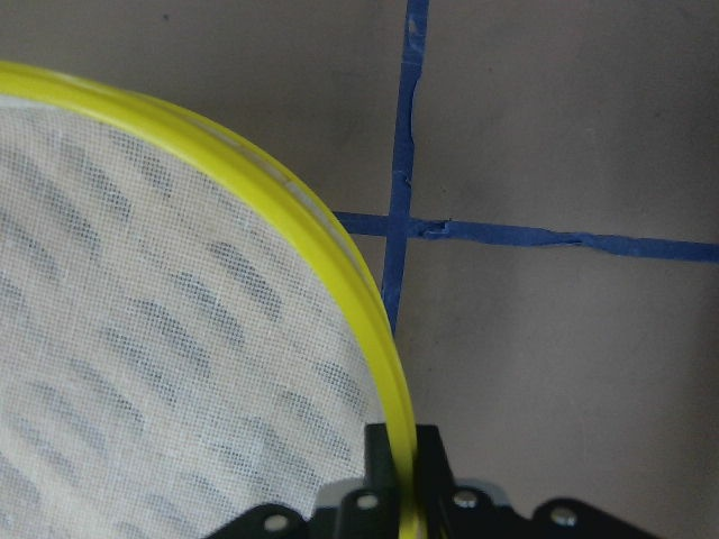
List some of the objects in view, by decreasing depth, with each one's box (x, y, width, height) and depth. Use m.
1. blue tape: [337, 213, 382, 50], 0.258 m
2. blue tape: [382, 0, 47, 331], 0.254 m

